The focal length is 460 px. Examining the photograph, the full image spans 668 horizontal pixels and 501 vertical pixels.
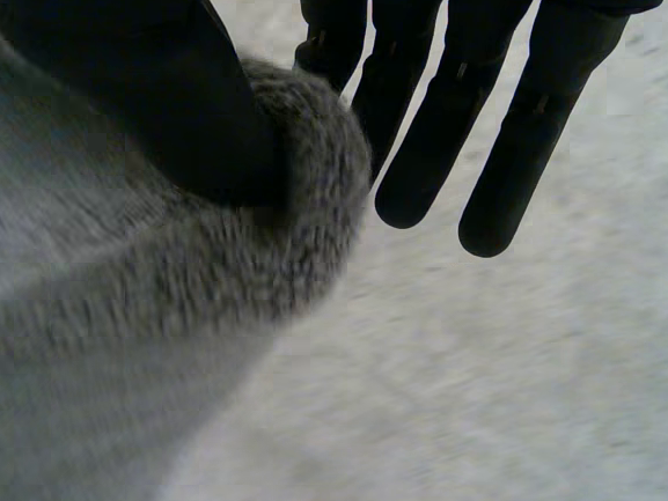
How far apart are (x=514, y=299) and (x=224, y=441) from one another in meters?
0.390

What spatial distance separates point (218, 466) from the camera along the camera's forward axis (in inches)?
21.81

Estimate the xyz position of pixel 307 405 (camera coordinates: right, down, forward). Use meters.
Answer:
(-0.032, 0.187, 0.554)

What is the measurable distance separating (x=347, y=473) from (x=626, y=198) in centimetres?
46.8

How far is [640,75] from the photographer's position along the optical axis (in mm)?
535

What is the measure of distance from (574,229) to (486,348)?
0.179 metres

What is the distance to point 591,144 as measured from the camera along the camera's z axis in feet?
1.778

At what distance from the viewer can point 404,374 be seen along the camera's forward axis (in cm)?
54.9

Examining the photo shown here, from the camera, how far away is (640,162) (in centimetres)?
53.5

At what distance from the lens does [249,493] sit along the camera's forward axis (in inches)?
21.58

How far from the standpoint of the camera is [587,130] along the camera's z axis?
0.542m

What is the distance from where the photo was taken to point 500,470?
0.532 metres

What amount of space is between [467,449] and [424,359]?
0.115 meters

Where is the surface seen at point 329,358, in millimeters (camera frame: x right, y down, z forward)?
(-5, 130, 557)

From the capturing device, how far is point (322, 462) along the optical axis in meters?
0.546

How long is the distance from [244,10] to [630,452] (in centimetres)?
69.7

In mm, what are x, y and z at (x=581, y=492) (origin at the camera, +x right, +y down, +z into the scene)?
(287, 280, 523)

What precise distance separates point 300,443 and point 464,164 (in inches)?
15.44
